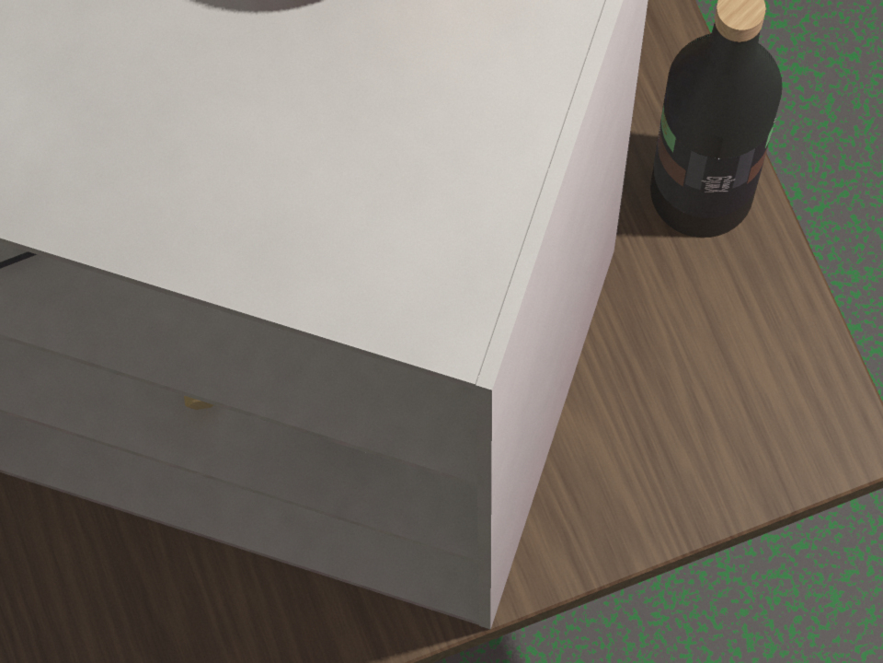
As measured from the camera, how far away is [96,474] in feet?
5.861

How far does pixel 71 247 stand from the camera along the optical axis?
1.257 metres

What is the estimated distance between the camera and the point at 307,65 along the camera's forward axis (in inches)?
50.63

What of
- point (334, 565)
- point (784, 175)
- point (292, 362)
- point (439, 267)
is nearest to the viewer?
point (439, 267)

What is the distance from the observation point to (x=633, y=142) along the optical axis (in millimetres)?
1869

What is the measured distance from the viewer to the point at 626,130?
1601 millimetres

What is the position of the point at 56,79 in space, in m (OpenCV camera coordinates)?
(-0.195, -0.127, 1.286)

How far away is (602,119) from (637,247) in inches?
17.96

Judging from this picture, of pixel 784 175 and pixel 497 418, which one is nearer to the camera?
pixel 497 418

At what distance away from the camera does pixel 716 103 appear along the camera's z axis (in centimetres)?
164.7

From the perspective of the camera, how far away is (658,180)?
1.805 metres

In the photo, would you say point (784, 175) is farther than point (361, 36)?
Yes

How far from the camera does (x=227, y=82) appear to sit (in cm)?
128.4

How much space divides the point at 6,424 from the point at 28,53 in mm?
558

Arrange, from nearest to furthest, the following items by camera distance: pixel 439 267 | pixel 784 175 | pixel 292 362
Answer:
pixel 439 267
pixel 292 362
pixel 784 175

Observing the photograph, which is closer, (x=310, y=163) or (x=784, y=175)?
(x=310, y=163)

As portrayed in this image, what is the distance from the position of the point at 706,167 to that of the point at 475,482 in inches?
15.89

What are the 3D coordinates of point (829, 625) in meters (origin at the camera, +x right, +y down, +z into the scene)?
(0.368, 0.279, 2.408)

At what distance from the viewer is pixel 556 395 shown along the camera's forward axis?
5.557 feet

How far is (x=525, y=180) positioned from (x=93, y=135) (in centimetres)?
21.8

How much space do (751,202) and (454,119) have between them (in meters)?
0.601

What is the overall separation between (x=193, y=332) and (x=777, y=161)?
1236 mm

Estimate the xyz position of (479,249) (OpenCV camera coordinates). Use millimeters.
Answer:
(19, -41, 1253)
